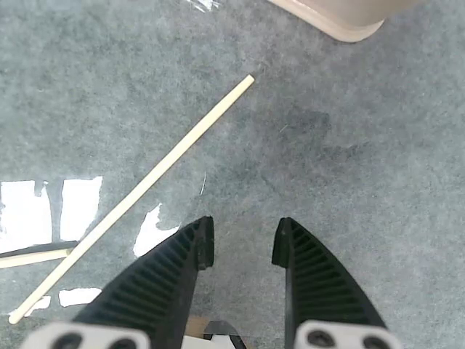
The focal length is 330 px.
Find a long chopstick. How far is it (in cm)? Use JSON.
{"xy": [138, 193], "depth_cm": 18.5}
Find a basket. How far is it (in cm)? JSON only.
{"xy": [341, 25], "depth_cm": 16.7}
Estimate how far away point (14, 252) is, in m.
0.187
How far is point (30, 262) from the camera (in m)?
0.187
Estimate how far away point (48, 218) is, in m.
0.185
